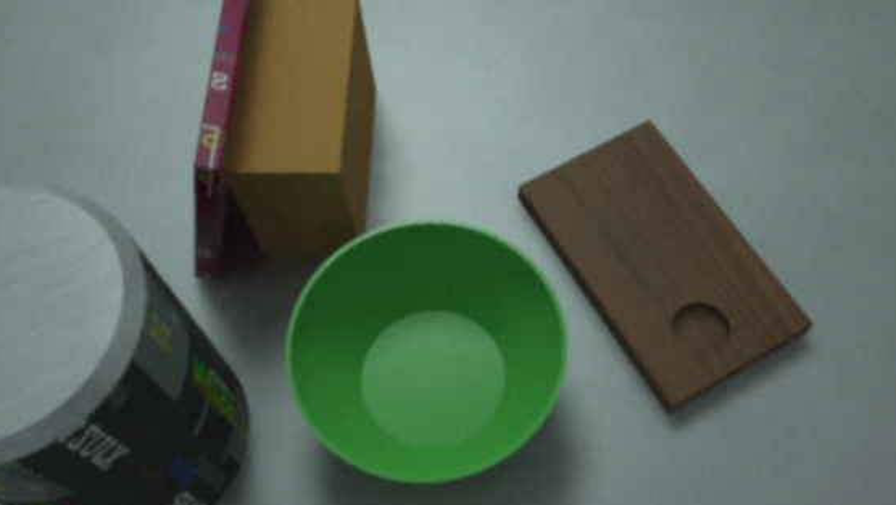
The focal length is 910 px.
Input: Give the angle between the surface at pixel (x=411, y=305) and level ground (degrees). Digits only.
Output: 50
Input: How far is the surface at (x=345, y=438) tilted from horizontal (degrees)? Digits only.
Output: 62
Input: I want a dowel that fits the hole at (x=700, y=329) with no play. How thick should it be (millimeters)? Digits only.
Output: 21
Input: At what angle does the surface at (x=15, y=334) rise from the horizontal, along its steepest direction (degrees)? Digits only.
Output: 0
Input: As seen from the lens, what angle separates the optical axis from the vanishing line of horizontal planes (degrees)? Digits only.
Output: 62
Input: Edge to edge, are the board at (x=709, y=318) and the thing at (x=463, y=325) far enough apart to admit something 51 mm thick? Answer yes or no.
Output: no
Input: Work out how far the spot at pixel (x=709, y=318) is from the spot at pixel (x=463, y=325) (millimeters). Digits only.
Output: 88
